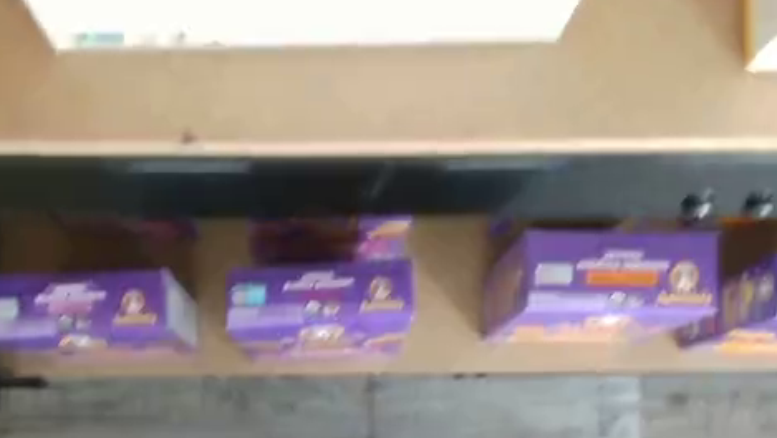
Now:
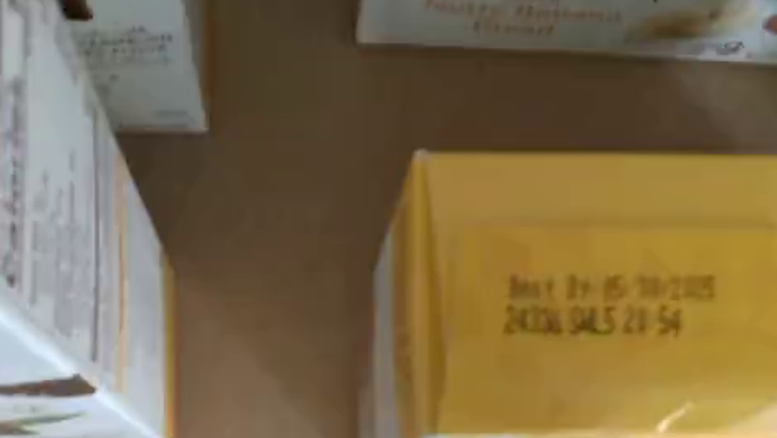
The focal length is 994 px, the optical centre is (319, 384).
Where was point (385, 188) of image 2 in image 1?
out of view
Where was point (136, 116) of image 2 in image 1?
out of view
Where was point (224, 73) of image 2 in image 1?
out of view
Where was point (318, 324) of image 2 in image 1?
out of view
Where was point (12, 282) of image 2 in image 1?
out of view
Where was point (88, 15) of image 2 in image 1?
out of view
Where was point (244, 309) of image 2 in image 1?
out of view
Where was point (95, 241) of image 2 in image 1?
out of view
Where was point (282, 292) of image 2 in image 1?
out of view
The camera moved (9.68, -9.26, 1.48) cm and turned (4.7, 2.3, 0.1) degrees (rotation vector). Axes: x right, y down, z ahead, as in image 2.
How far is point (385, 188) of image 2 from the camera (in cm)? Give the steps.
Match in image 1: out of view, so can't triangulate
Estimated depth ≈ 29.0 cm
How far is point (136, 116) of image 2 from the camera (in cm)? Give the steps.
Match in image 1: out of view, so can't triangulate
Estimated depth ≈ 27.9 cm
